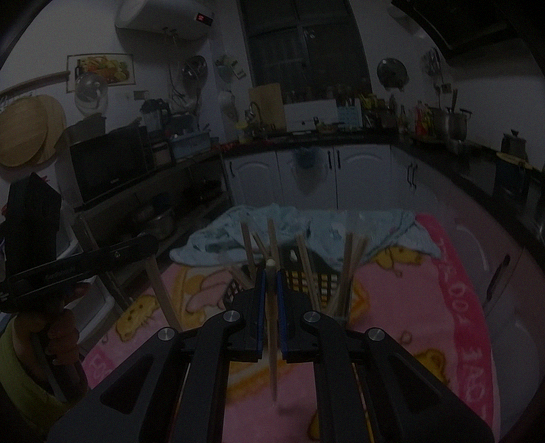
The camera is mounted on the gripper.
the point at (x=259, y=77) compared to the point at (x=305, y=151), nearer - The point at (x=305, y=151)
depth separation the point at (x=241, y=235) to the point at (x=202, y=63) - 2.5 feet
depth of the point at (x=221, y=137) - 5.8 feet
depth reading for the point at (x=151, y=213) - 3.4 feet
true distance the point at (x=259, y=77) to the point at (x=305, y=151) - 3.9 feet
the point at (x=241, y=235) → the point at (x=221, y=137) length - 4.8 feet
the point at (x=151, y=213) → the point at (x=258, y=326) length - 3.9 feet
